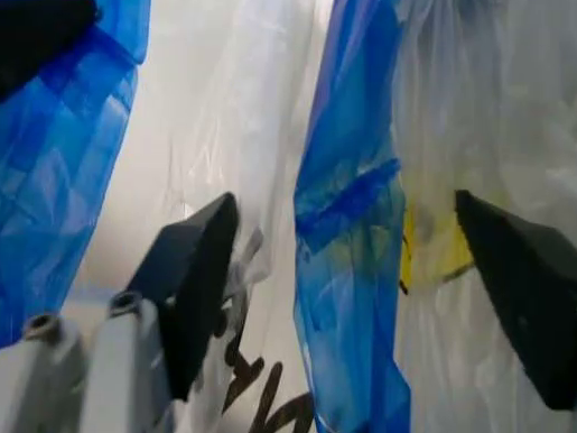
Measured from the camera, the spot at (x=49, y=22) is 120 mm away.
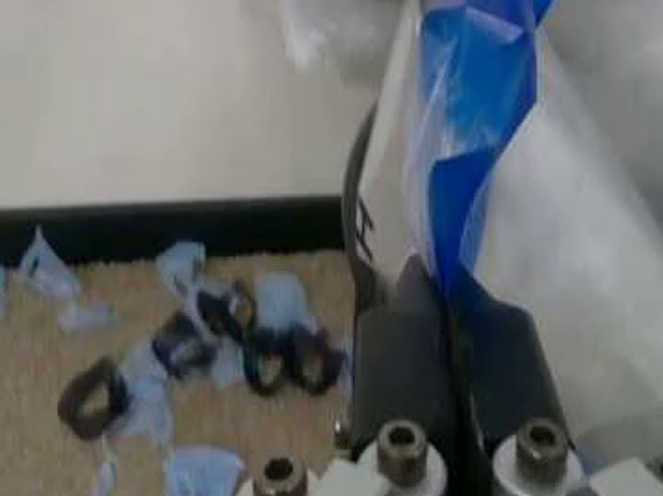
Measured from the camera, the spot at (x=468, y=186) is 114 mm away.
